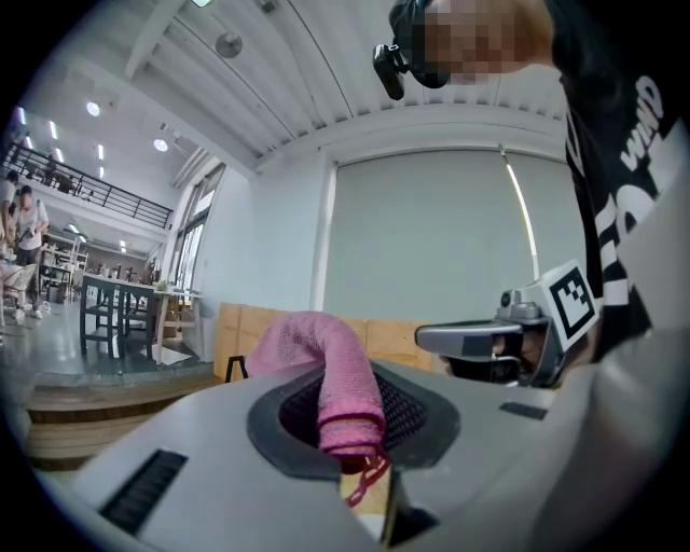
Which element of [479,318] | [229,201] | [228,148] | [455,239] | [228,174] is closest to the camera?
[479,318]

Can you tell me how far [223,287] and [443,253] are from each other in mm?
2285

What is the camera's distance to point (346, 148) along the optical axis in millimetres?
1437

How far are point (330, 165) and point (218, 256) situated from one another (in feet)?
6.008

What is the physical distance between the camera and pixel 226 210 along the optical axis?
1.984 m

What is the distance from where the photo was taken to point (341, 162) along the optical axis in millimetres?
1556

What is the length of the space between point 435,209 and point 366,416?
1.434 metres

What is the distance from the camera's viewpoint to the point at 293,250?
53.27 inches

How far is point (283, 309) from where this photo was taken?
128.3 cm

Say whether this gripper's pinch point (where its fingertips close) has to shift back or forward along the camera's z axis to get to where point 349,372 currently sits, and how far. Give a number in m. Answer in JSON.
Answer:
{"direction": "back", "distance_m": 0.031}

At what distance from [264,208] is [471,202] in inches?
79.64

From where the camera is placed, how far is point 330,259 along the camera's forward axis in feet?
4.569

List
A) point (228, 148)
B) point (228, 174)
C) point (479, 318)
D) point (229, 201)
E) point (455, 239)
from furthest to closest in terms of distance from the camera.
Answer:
point (228, 174)
point (229, 201)
point (228, 148)
point (455, 239)
point (479, 318)

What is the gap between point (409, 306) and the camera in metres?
1.123

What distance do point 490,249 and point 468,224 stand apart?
250mm

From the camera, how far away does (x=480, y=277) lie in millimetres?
981

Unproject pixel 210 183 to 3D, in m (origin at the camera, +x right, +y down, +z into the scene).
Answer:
(-4.052, -2.768, 3.549)

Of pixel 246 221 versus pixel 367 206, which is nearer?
pixel 367 206

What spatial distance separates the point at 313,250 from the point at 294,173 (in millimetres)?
1027

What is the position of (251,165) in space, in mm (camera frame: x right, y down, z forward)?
(-1269, -1478, 1707)

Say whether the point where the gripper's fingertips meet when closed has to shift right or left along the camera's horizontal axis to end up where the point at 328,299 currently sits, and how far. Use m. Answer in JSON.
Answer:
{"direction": "left", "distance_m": 0.172}

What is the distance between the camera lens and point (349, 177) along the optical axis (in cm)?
149.9

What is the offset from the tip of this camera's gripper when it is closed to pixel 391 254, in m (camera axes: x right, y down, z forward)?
(0.331, -0.226, 1.114)

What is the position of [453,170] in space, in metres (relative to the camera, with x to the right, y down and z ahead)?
(0.935, -0.949, 1.142)

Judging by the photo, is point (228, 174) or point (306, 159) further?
point (228, 174)

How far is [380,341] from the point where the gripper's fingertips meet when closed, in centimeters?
90.6

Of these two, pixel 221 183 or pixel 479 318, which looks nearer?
pixel 479 318
